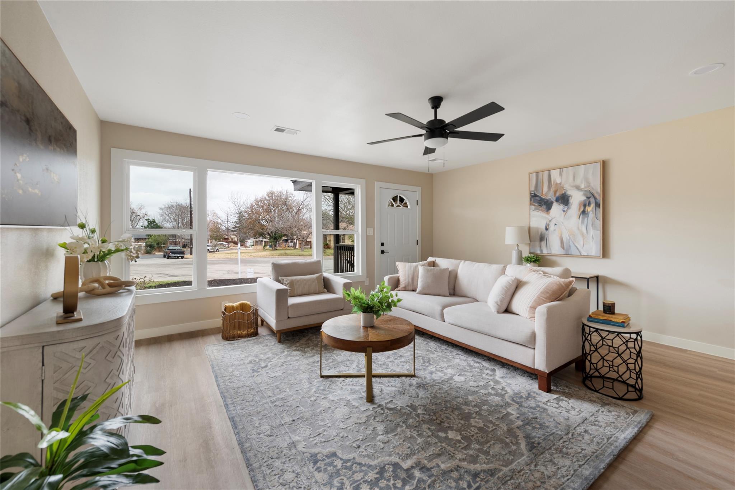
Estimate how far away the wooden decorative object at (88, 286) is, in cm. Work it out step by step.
Opposite edges: (52, 293), (136, 282)
Actual size ≈ 50.6 cm
Size in the image = sqrt((136 - 52)^2 + (293 - 282)^2) = 85 px
Focal length ≈ 310 px
Depth = focal length * actual size / size in the image = 310 * 50.6 / 85 = 184.5 cm
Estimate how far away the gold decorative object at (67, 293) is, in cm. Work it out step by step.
Opposite edges: (66, 255), (69, 322)
Actual size ≈ 30.7 cm
Size in the image = sqrt((69 - 66)^2 + (322 - 255)^2) = 67 px
Depth = focal length * actual size / size in the image = 310 * 30.7 / 67 = 142.0 cm
